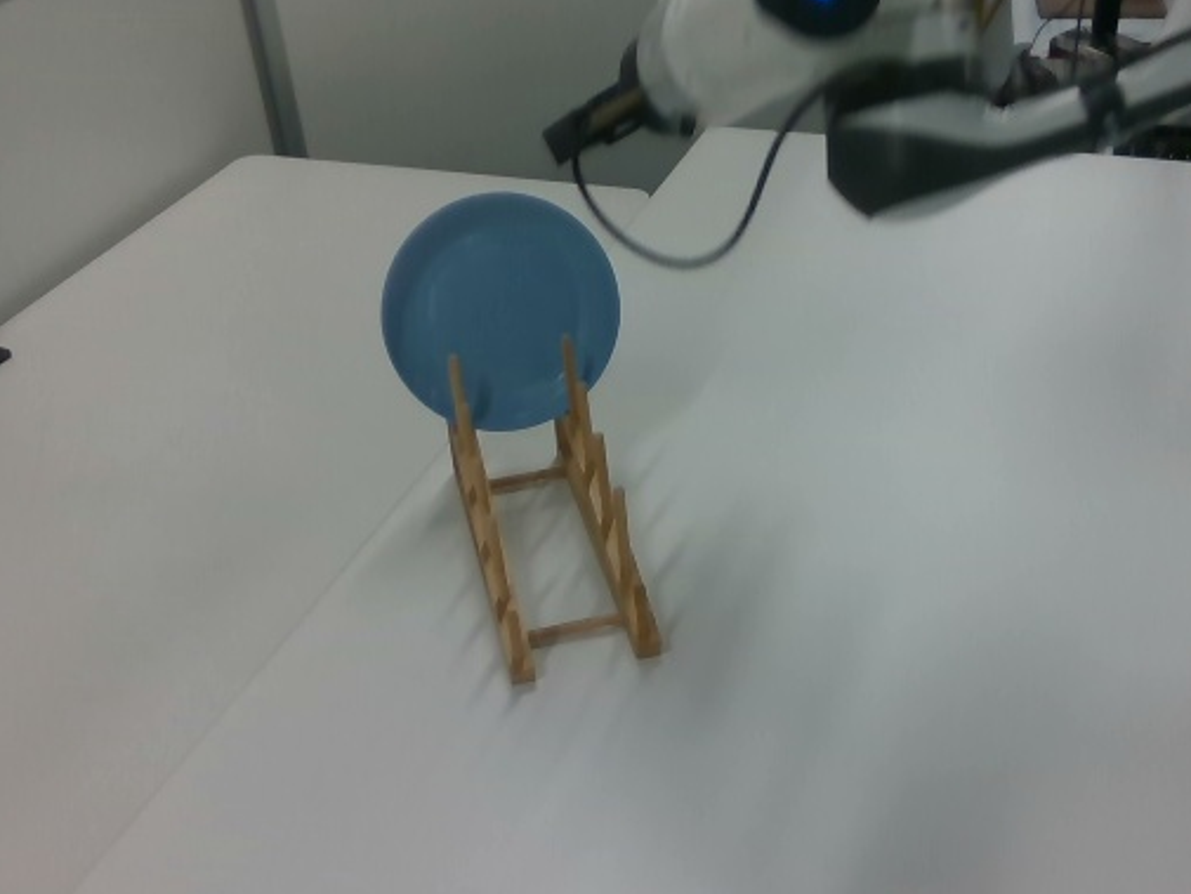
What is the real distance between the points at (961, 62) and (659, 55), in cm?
18.4
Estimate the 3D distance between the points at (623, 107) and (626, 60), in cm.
3.2
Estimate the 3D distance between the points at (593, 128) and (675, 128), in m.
0.061
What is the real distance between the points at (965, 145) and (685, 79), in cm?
17.4
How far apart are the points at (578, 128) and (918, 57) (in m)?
0.256
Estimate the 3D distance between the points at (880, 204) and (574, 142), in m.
0.245
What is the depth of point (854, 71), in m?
0.852
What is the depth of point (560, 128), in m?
1.012
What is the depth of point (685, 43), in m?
0.865
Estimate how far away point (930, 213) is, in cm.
87.3
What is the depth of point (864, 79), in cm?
84.8
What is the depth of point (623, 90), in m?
0.976
